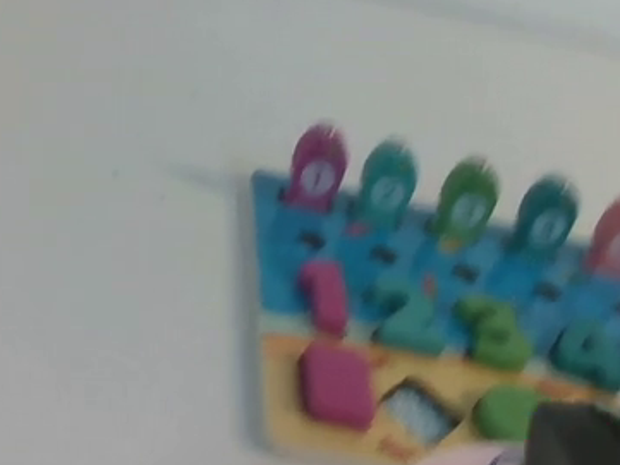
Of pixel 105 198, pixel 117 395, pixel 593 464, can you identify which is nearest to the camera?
pixel 593 464

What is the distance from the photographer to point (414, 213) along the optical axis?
0.51 metres

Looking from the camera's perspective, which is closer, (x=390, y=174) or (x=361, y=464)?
(x=361, y=464)

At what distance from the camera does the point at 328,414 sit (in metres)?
0.35

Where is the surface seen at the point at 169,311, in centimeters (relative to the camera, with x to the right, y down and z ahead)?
(-5.3, 3.0, 38.8)

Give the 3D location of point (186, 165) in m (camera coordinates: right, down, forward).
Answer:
(-0.058, -0.032, 0.490)

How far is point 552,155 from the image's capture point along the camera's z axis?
62.3 cm

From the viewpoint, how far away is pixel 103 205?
43.8cm

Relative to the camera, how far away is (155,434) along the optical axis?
329mm

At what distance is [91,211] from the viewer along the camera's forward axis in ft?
1.42

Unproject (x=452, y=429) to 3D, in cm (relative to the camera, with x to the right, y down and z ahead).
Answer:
(5.0, 7.0, 37.3)

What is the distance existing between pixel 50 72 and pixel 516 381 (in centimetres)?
28.2

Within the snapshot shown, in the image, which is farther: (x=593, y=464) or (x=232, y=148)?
(x=232, y=148)

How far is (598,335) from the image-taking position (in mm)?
448

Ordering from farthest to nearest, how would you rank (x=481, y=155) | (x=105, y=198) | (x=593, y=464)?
(x=481, y=155), (x=105, y=198), (x=593, y=464)

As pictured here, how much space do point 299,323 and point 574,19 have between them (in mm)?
490

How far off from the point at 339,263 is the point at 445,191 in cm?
7.4

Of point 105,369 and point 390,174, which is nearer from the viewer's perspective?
point 105,369

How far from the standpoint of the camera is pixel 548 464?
0.367 ft

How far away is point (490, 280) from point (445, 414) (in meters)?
0.11

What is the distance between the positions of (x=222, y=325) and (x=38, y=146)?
138mm

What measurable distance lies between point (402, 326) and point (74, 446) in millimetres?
145

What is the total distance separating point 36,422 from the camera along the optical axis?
1.043 ft
